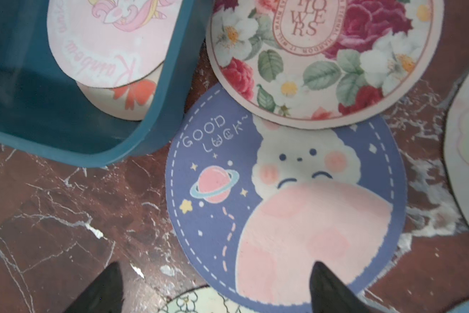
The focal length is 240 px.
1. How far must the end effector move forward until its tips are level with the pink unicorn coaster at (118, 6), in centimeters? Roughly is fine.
21 centimeters
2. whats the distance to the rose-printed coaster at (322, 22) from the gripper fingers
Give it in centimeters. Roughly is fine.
19 centimeters
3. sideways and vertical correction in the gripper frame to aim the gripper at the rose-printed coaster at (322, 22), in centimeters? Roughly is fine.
Right 9 centimeters / up 8 centimeters
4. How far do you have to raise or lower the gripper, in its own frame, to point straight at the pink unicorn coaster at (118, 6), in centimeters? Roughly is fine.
Up 9 centimeters
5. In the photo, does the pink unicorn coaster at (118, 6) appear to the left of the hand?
Yes
